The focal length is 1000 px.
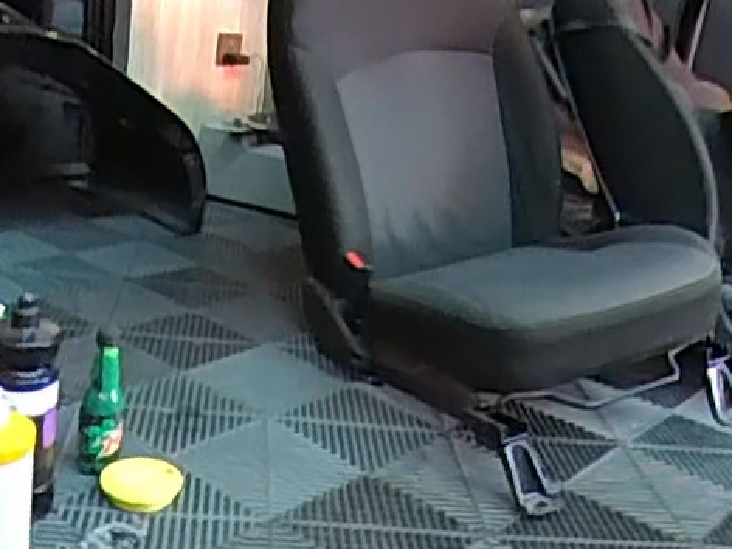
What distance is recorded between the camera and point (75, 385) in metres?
1.454

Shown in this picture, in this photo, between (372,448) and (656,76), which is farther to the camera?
(656,76)

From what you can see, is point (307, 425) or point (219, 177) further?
point (219, 177)

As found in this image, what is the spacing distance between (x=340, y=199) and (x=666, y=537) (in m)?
0.681

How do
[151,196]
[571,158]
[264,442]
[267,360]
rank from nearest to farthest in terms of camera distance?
[264,442]
[267,360]
[151,196]
[571,158]

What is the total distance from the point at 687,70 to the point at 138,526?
1.553m

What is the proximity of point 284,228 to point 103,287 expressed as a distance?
0.472 m

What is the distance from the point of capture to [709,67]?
2.234 metres

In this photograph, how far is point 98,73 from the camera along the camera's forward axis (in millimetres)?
1936

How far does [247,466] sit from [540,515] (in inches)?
15.18

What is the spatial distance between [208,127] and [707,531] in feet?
4.921

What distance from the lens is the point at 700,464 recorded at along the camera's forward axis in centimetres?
151.0

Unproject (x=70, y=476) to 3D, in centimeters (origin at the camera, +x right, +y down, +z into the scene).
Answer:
(-37.0, 25.4, 124.8)

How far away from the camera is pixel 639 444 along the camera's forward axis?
1528 mm

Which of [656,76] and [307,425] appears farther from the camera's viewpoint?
[656,76]

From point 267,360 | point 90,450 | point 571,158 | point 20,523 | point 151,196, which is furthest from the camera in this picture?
point 571,158

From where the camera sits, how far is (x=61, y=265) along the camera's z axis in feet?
6.285

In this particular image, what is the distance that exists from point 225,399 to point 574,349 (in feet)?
1.689

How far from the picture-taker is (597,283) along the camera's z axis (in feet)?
4.511

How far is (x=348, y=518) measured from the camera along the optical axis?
4.116 feet

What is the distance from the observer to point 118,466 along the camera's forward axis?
4.067ft

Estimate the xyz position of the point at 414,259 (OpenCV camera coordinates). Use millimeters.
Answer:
(82, -25, 1698)

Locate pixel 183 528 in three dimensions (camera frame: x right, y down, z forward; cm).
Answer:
(-21.7, 30.2, 119.1)
